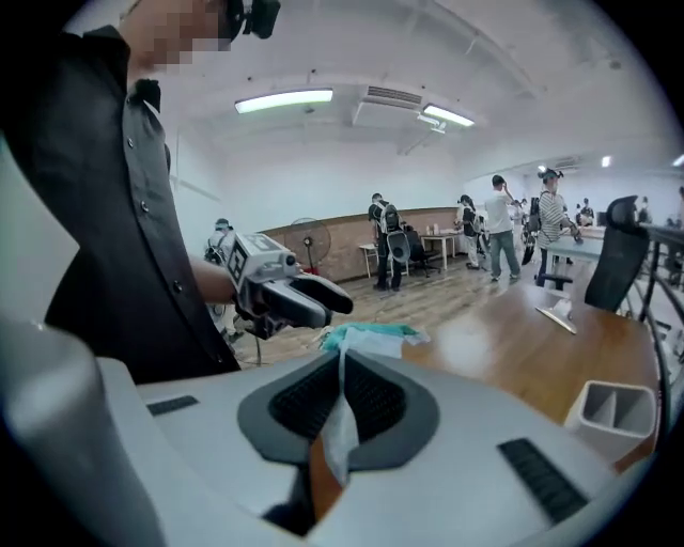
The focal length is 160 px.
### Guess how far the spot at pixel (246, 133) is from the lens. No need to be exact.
About 2.08 m from the camera.

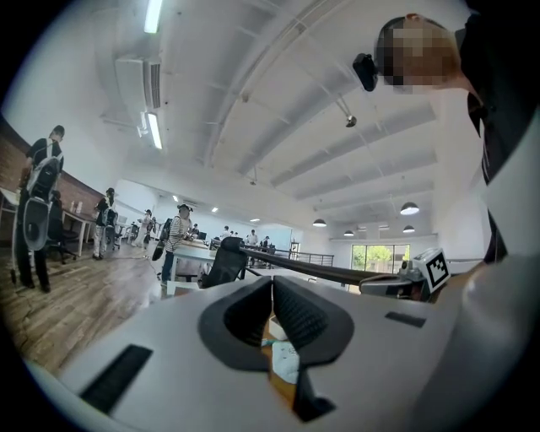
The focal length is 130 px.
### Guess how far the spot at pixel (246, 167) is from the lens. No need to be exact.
About 4.00 m from the camera.

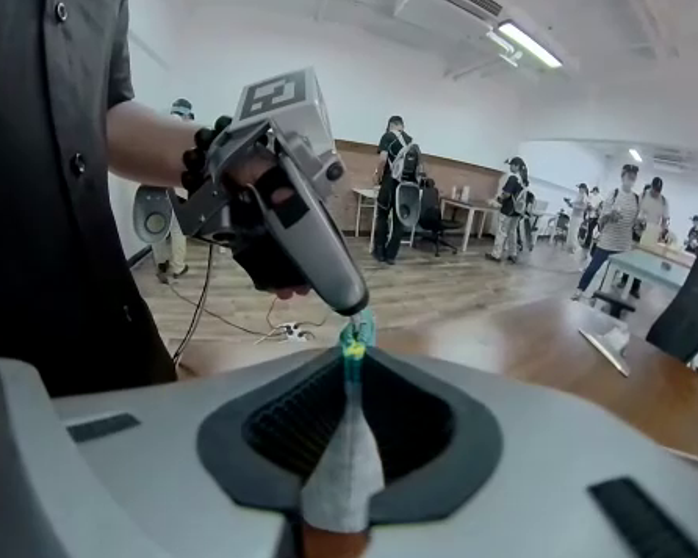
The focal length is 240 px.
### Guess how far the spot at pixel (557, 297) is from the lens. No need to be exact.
About 0.60 m from the camera.

